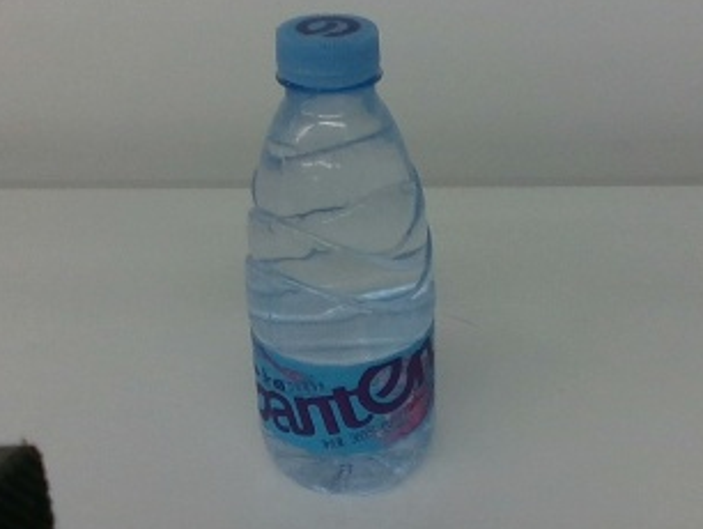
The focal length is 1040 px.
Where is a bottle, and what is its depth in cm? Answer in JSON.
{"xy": [341, 288], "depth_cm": 31.8}
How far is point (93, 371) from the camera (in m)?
0.44
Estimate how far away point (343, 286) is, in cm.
31.7
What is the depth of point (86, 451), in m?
0.39
